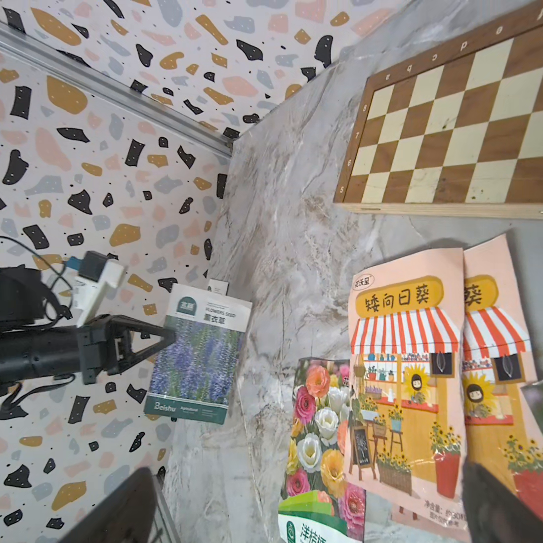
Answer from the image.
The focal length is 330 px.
Aiming the end effector at the flower packet at (321, 513) requires, in the camera image, a move down.
The gripper's remaining advance to be level with the flower packet at (321, 513) is 12.6 centimeters.
Taken left-right from the claw, the flower packet at (321, 513) is located 0.9 centimeters right.
